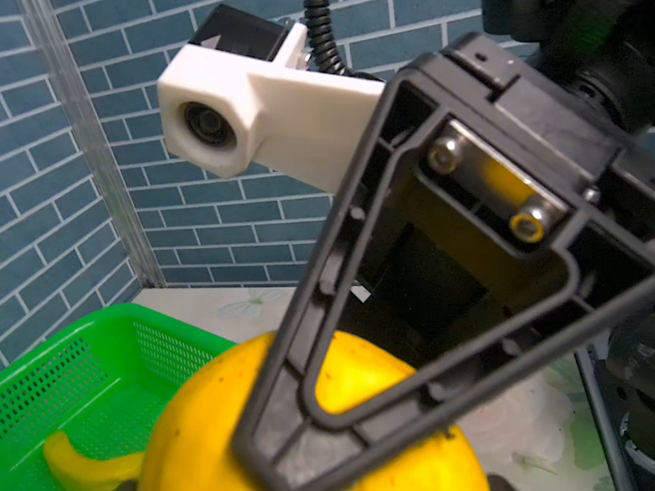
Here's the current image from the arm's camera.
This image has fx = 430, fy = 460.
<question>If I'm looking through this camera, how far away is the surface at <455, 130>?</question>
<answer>10.2 centimeters.</answer>
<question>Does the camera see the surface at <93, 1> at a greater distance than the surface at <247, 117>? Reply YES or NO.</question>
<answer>YES.</answer>
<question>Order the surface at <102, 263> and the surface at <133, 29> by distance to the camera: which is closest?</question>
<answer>The surface at <133, 29>.</answer>
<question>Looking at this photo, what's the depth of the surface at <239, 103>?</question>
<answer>12.2 centimeters.</answer>
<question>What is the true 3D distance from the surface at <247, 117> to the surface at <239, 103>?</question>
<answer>0.4 centimeters.</answer>
